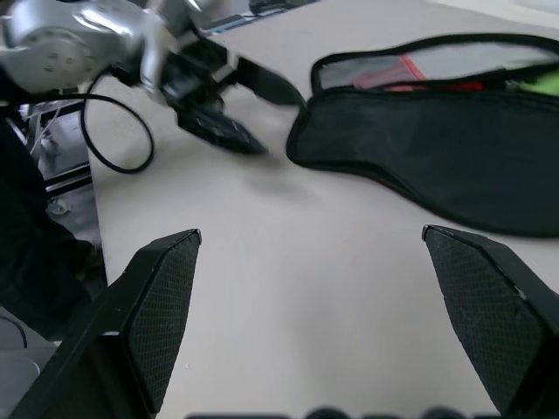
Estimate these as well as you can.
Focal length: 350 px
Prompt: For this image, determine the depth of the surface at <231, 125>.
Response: about 277 mm

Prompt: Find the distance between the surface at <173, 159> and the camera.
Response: about 365 mm

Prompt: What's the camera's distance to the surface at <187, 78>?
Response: about 278 mm

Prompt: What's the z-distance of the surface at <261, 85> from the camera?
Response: about 313 mm

